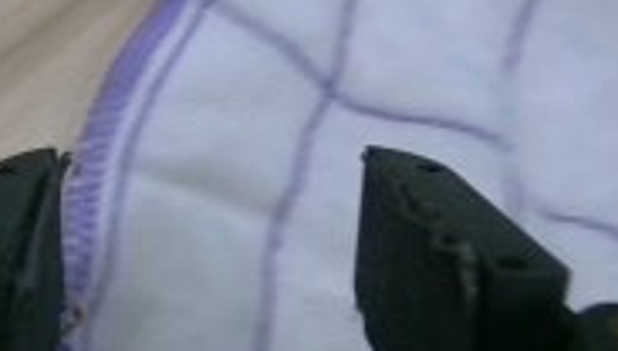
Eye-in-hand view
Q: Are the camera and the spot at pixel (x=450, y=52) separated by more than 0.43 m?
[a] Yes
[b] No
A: [b] No
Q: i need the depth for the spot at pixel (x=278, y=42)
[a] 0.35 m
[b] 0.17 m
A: [b] 0.17 m
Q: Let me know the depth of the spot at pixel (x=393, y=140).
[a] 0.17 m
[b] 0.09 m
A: [a] 0.17 m
